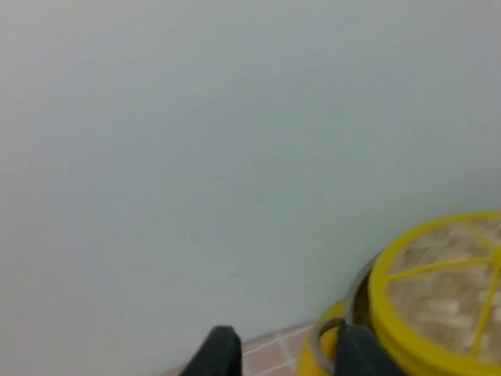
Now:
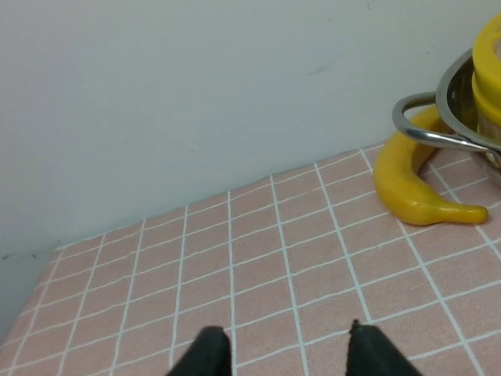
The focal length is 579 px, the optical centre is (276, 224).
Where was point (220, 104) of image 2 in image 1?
[150, 305]
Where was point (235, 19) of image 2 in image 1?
[166, 240]
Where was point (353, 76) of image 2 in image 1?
[270, 277]
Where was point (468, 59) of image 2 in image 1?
[368, 280]
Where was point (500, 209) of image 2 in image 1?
out of view
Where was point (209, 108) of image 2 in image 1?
[139, 309]
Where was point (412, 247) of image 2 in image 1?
out of view
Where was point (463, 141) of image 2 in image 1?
out of view
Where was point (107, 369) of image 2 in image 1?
out of view
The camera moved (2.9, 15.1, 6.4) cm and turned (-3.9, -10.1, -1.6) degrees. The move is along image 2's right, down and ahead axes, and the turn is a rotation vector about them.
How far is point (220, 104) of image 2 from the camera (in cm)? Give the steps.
In image 1: (150, 305)
Lens distortion: small
Without the rotation = (150, 305) rotated by (3.9, 10.1, 1.6) degrees = (253, 262)
Disparity in y = 262 − 104 = 158 px
Pixels from centre = 262 − 224 = 38 px
Depth = (focal length × move down − pixels from centre × move ahead) ÷ disparity = (579 × 15.1 − 38 × 6.4) ÷ 158 = (8742.9 − 243.2) ÷ 158 = 8499.7 ÷ 158 = 53.8 cm
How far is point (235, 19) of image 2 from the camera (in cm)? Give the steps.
In image 1: (166, 240)
Lens distortion: small
Without the rotation = (166, 240) rotated by (3.9, 10.1, 1.6) degrees = (270, 199)
Disparity in y = 199 − 19 = 180 px
Pixels from centre = 199 − 224 = -25 px
Depth = (focal length × move down − pixels from centre × move ahead) ÷ disparity = (579 × 15.1 − (-25) × 6.4) ÷ 180 = (8742.9 − (-160)) ÷ 180 = 8902.9 ÷ 180 = 49.5 cm
